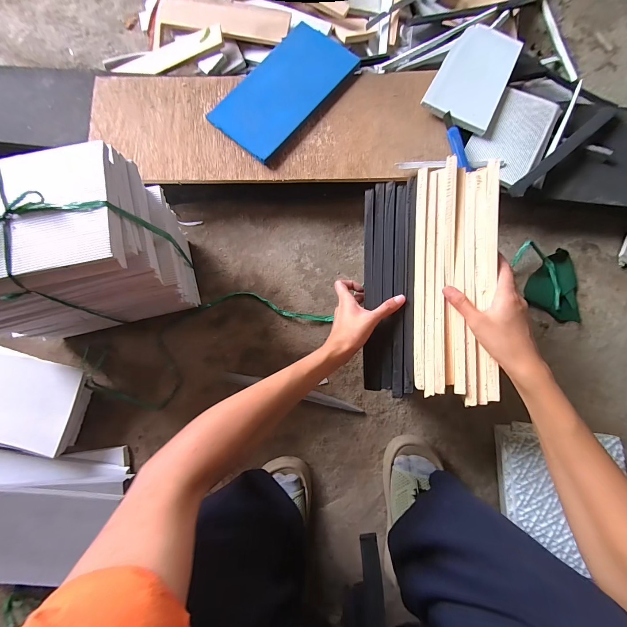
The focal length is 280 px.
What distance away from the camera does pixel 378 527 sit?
0.495 metres

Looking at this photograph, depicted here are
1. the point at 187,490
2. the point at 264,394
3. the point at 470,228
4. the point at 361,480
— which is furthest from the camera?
the point at 361,480

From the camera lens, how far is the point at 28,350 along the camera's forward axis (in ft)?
1.790

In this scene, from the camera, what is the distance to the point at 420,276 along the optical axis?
0.354 metres

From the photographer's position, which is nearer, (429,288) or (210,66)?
(429,288)

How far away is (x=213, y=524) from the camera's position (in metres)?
0.386

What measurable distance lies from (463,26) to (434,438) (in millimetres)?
818

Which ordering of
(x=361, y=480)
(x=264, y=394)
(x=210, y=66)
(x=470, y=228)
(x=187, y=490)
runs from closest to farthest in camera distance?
(x=187, y=490)
(x=264, y=394)
(x=470, y=228)
(x=361, y=480)
(x=210, y=66)

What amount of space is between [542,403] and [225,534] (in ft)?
1.385

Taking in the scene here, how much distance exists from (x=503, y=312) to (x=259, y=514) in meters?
0.439

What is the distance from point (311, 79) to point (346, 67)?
7.0 centimetres

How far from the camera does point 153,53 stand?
0.620 m

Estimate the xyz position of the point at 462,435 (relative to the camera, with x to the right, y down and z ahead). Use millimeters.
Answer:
(271, 222, 512)

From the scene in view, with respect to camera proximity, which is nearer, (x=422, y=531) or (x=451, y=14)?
(x=422, y=531)

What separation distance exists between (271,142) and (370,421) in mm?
556

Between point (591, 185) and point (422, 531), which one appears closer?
point (422, 531)

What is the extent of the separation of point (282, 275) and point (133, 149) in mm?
379

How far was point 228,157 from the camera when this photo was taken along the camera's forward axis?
0.542 m

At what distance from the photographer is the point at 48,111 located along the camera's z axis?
58.4 cm

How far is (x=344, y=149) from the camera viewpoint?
1.763ft

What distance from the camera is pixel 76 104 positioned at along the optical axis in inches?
23.11

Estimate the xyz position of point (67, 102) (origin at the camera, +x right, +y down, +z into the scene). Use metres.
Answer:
(-0.514, -0.440, 0.588)

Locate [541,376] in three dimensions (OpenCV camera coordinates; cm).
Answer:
(22.0, 6.1, 27.1)
